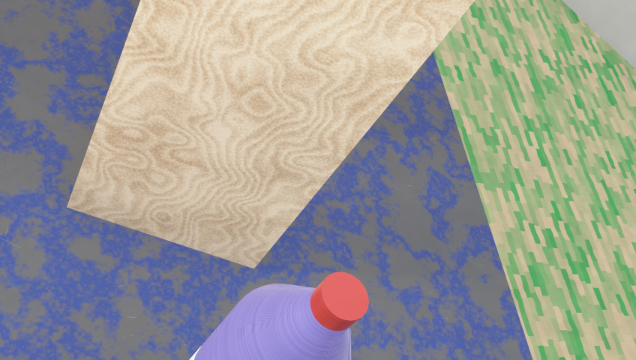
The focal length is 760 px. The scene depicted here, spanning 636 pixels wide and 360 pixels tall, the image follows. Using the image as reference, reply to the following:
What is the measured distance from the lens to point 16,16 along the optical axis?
0.831 m

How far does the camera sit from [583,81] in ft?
8.357

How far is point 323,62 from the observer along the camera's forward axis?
551 millimetres

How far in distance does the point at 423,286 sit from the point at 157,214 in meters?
0.324

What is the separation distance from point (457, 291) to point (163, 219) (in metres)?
0.364

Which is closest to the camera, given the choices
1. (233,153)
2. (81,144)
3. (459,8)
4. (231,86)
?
(459,8)

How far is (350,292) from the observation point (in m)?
0.437

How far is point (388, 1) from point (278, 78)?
0.358 feet

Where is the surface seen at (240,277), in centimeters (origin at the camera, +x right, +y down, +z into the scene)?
(-7.9, 10.0, 77.7)

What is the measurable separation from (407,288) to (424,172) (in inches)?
7.02

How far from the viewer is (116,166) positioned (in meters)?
0.676

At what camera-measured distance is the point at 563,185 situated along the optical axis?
2.200 metres

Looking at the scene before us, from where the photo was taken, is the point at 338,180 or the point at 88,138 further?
the point at 338,180

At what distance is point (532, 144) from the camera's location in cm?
224.1

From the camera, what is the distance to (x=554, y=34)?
2.629 metres

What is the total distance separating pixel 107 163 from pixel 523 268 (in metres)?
1.478

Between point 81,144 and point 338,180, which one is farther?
point 338,180

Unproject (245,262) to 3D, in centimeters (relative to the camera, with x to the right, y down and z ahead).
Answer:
(-7.4, 8.5, 78.2)

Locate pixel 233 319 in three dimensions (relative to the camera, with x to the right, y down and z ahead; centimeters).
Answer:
(-5.3, 8.8, 48.1)

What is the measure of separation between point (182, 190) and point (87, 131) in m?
0.163

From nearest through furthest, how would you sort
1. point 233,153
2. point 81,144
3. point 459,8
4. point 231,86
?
1. point 459,8
2. point 231,86
3. point 233,153
4. point 81,144

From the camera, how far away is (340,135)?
611 millimetres

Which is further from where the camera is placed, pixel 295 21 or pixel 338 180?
pixel 338 180
